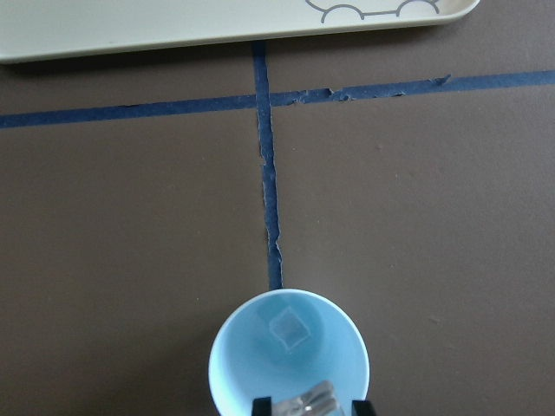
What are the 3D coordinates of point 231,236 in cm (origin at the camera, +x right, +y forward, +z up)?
(-3.3, 28.0, -2.1)

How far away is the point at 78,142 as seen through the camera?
0.940 feet

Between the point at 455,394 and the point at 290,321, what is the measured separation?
0.121m

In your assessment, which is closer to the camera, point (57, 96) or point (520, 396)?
point (520, 396)

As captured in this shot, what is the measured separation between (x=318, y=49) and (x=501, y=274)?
0.203 metres

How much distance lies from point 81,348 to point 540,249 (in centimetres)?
32.4

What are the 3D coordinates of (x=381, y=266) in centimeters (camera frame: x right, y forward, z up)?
(7.1, 27.7, -4.1)

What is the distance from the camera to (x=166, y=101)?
28.8 centimetres

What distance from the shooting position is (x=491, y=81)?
11.24 inches

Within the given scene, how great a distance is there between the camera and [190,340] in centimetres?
27.5

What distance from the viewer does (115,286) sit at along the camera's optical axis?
10.96 inches

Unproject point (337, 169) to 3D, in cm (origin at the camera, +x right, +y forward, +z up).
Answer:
(4.2, 28.2, 2.6)

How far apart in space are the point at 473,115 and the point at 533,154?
0.050 metres

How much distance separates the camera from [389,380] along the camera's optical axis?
0.887 ft

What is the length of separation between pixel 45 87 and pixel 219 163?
0.456ft

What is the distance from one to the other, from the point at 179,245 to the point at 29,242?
0.348 ft

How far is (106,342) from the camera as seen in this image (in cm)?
27.5

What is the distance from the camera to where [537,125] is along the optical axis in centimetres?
28.3

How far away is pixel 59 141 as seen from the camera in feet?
0.941
